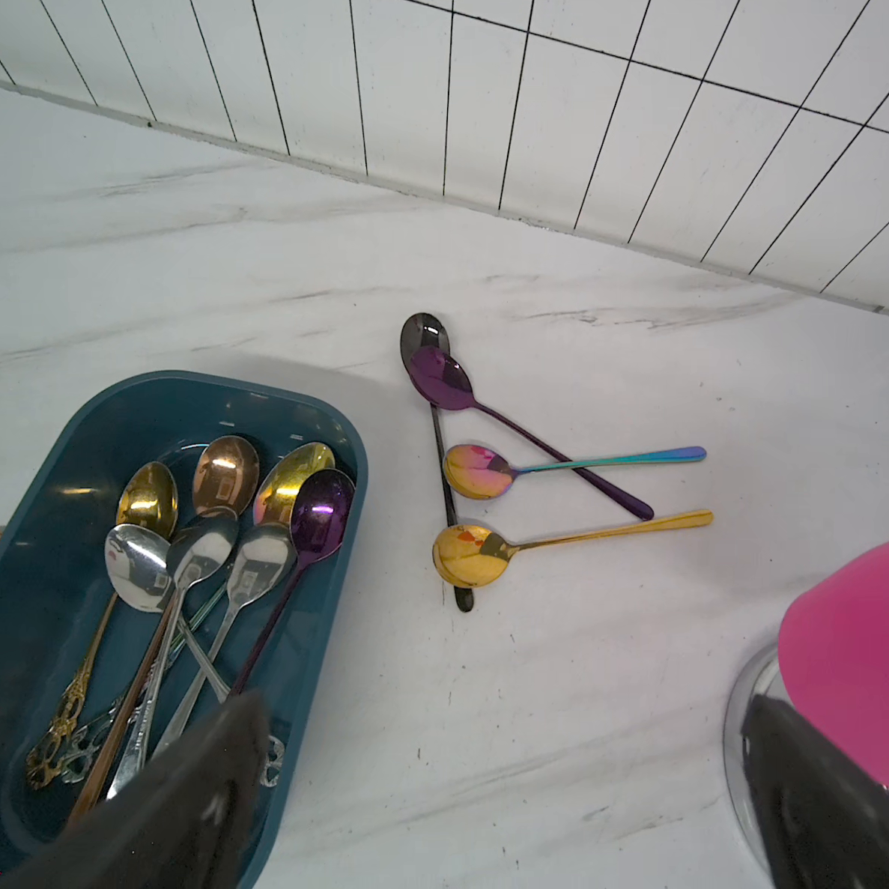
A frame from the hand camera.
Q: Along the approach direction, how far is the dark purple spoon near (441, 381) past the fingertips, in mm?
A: roughly 290 millimeters
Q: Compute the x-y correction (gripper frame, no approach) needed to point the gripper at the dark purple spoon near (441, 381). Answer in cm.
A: 4.9 centimeters left, 4.3 centimeters down
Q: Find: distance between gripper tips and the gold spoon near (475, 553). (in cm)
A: roughly 22.5 centimeters
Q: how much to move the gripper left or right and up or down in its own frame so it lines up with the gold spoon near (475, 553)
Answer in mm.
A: 19 millimeters left, 115 millimeters down
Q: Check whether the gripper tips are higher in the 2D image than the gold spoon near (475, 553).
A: no
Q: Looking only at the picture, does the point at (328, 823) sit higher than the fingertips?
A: no
